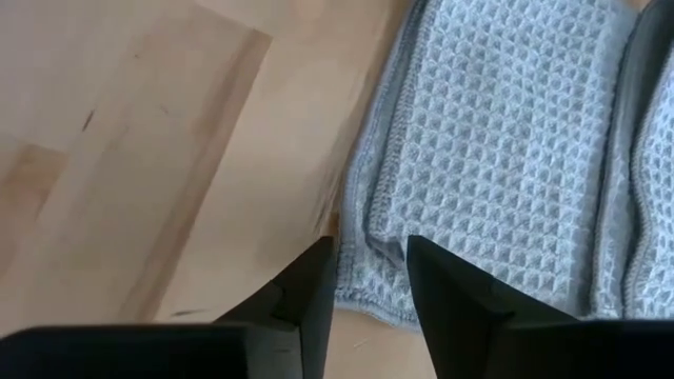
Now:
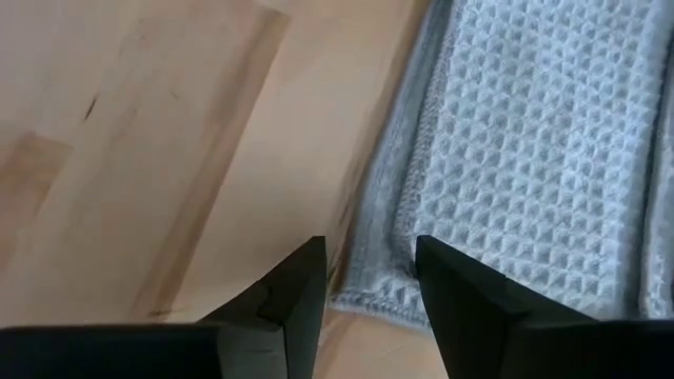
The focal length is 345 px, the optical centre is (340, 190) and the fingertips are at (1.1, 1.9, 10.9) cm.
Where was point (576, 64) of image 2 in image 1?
[535, 80]
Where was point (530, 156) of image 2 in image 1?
[492, 164]
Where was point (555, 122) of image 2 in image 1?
[515, 133]
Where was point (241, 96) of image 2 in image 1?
[226, 109]
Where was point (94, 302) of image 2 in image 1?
[89, 301]
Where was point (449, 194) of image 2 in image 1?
[416, 198]
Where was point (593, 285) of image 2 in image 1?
[549, 281]
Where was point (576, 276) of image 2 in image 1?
[534, 273]
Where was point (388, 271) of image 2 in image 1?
[371, 267]
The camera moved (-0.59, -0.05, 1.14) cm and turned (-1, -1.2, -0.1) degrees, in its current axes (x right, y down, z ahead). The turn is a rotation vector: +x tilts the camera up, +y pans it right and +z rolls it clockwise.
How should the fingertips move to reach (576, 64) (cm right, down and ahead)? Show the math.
Match in image 1: (535, 80)
Lens distortion: small
Corrected for the turn = (535, 80) rotated by (1, 1.2, 0.1) degrees = (546, 72)
Parallax in x = 546 - 576 = -30 px
Pixels from centre = 546 - 340 = 206 px
Depth = (focal length · move right - pixels from centre · move ahead) / parallax = (345 · (-0.59) - 206 · 1.14) / (-30) = (-203.55 - 234.84) / (-30) = -438.39 / (-30) = 14.6 cm
Right of the camera = (x - centre x) · depth / focal length = (576 - 340) · 14.6 / 345 = 10.0 cm
Down from the camera = (y - centre y) · depth / focal length = (64 - 190) · 14.6 / 345 = -5.3 cm
Offset = (right, down, depth) - fingertips = (10.0, -5.3, 14.6) - (1.1, 1.9, 10.9) = (8.9, -7.2, 3.7) cm
Between the fingers? no
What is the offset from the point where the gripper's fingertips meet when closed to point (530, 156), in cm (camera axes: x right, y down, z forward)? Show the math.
Match in image 1: (492, 164)
Lens distortion: small
Corrected for the turn = (492, 164) rotated by (1, 1.2, 0.1) degrees = (501, 158)
Parallax in x = 501 - 530 = -29 px
Pixels from centre = 501 - 340 = 161 px
Depth = (focal length · move right - pixels from centre · move ahead) / parallax = (345 · (-0.59) - 161 · 1.14) / (-29) = (-203.55 - 183.54) / (-29) = -387.09 / (-29) = 13.3 cm
Right of the camera = (x - centre x) · depth / focal length = (530 - 340) · 13.3 / 345 = 7.3 cm
Down from the camera = (y - centre y) · depth / focal length = (156 - 190) · 13.3 / 345 = -1.3 cm
Offset = (right, down, depth) - fingertips = (7.3, -1.3, 13.3) - (1.1, 1.9, 10.9) = (6.2, -3.2, 2.4) cm
Between the fingers? no
